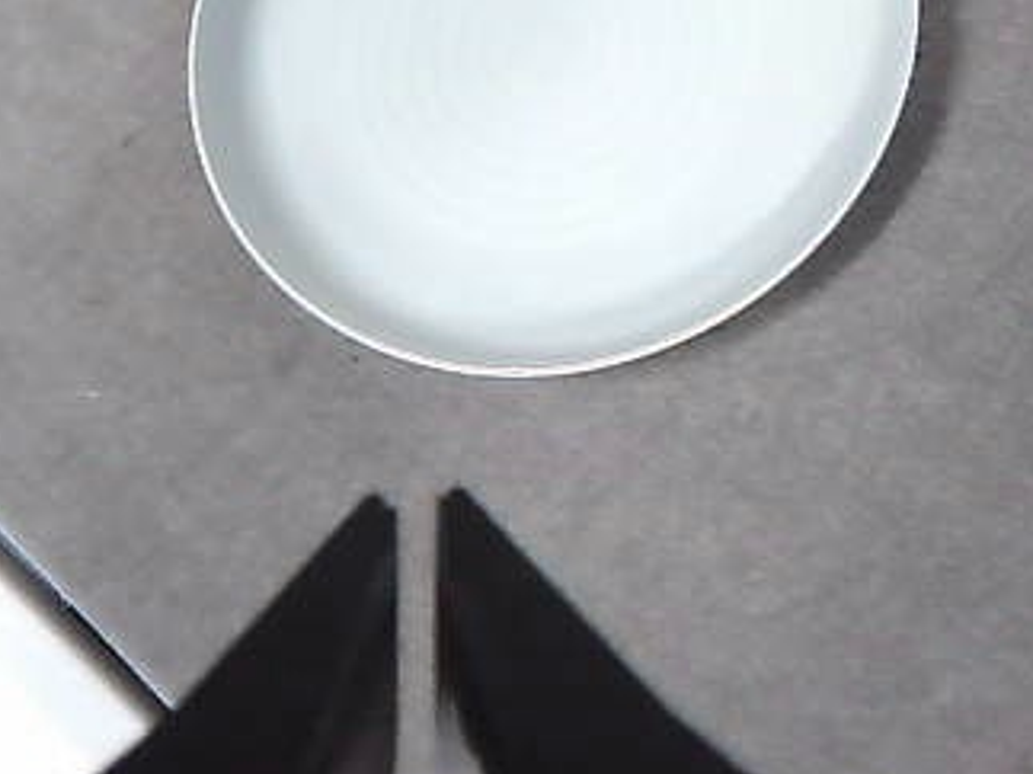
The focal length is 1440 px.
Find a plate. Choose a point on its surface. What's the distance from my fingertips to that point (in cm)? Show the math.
Where the fingertips would meet: at (420, 540), depth ≈ 12.3 cm
Plate: at (554, 33), depth ≈ 37.5 cm
Ahead = object depth − fingertip depth = 37.5 − 12.3 = 25.2 cm
Right of the fingertips ≈ 3.7 cm
Down from the fingertips ≈ -7.2 cm
Straight-line distance = √(ahead² + right² + down²) = √(25.2² + 3.7² + (-7.2)²) = 26.5 cm
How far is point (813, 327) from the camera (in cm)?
33.6
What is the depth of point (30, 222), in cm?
40.4
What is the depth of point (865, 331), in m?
0.33
